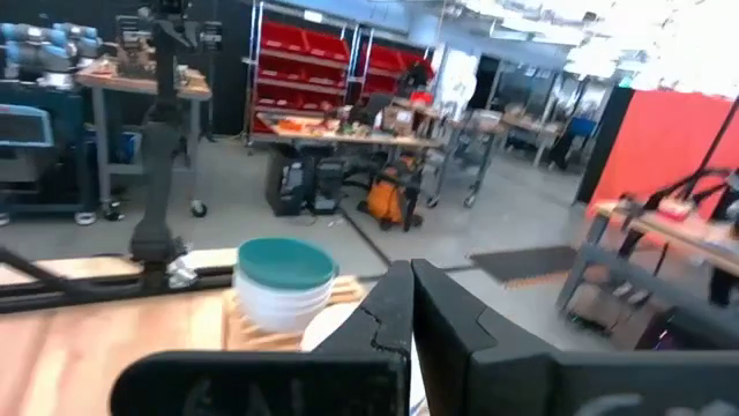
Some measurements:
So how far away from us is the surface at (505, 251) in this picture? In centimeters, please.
342.8 cm
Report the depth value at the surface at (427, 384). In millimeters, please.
84 mm
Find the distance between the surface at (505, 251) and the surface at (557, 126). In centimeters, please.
335.9 cm
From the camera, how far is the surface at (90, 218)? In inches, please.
98.2 in
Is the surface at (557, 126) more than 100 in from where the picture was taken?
yes
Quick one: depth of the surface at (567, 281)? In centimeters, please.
269.8 cm
